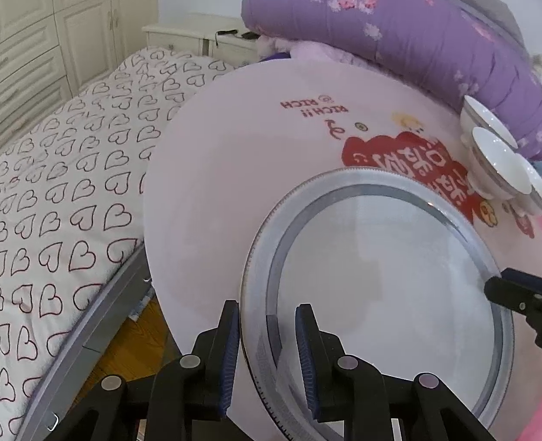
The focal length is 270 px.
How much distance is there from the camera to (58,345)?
0.523 meters

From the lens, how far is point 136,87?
3.690 feet

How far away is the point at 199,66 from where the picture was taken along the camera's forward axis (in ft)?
4.088

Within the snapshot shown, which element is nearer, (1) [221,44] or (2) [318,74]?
(2) [318,74]

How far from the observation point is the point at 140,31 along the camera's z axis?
59.04 inches

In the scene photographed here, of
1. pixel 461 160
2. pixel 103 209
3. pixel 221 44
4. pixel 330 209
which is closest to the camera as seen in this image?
pixel 330 209

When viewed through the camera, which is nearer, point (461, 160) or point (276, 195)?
point (276, 195)

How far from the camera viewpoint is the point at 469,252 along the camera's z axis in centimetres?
18.1

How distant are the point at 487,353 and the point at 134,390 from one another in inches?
9.10

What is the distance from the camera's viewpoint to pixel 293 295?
13.6cm

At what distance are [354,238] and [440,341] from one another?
0.330 feet

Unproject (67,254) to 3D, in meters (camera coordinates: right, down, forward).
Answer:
(-0.567, 0.082, 0.629)

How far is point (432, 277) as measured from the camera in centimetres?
17.8

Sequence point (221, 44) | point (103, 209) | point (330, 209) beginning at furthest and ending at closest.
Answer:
point (221, 44), point (103, 209), point (330, 209)

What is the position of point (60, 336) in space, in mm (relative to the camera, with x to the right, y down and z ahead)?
(-551, 289, 531)

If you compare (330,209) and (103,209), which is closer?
(330,209)

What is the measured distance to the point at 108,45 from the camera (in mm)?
1367

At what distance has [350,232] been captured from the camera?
168mm

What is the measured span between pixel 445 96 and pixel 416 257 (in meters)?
0.760

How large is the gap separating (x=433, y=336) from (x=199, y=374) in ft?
0.542

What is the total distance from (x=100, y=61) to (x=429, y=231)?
205.5 centimetres

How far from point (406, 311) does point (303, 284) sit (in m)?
0.081

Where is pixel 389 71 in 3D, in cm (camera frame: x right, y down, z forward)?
(36.7, -47.2, 72.9)
